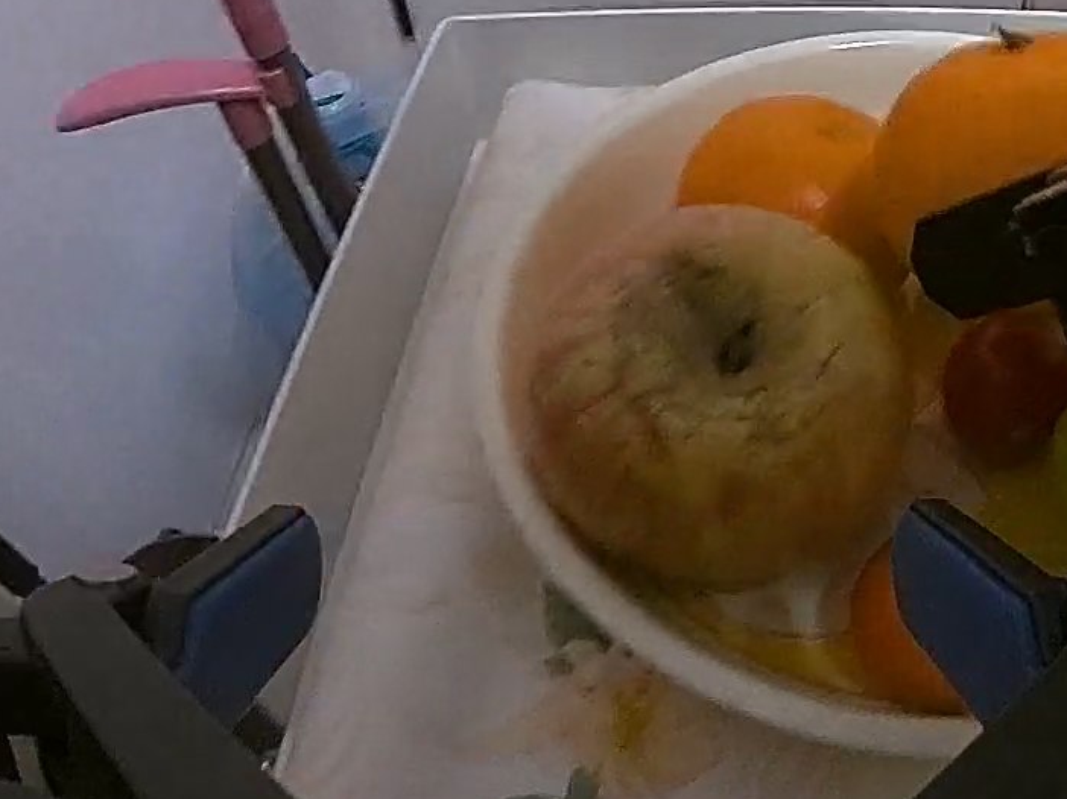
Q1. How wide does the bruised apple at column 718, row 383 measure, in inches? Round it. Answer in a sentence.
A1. The span of the bruised apple at column 718, row 383 from edge to edge is 3 in.

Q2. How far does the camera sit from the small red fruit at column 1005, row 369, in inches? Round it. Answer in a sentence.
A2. The z-distance from the camera to the small red fruit at column 1005, row 369 is 8 in.

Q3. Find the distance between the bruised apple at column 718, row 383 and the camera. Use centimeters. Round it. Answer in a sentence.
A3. Relative to the camera, the bruised apple at column 718, row 383 sits at a depth of 19 cm.

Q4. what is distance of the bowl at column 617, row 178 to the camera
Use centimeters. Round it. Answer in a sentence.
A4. The depth of the bowl at column 617, row 178 is 29 cm.

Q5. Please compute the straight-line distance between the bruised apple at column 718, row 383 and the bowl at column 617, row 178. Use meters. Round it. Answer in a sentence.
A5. The straight-line distance between the bruised apple at column 718, row 383 and the bowl at column 617, row 178 is 0.10 m.

